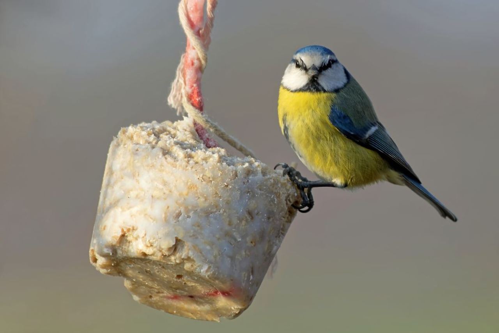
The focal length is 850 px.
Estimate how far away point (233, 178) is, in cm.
27.8
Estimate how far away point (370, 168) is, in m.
0.35
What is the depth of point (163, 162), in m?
0.28
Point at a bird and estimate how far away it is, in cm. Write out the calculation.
Location: (337, 130)
Endpoints: (286, 67), (452, 220)
Apparent span = sqrt((452 - 286)^2 + (220 - 67)^2) = 226 px
Actual span: about 9.2 cm
Depth = focal length * actual span / apparent span = 850 * 9.2 / 226 = 34.6 cm
